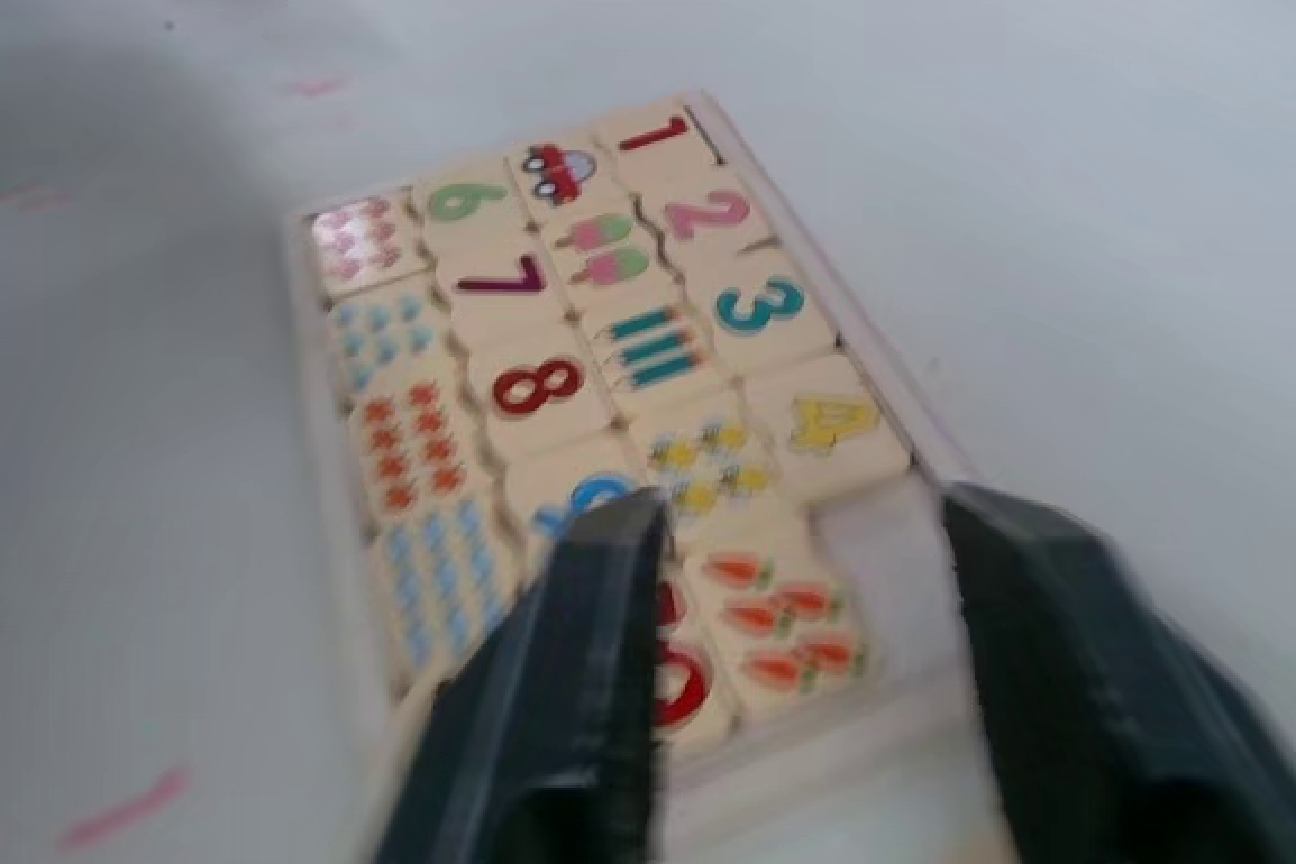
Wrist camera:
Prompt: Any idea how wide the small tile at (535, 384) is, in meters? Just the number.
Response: 0.027

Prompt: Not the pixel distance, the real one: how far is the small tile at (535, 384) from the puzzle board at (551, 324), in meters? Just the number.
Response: 0.020

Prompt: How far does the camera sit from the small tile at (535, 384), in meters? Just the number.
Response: 0.200

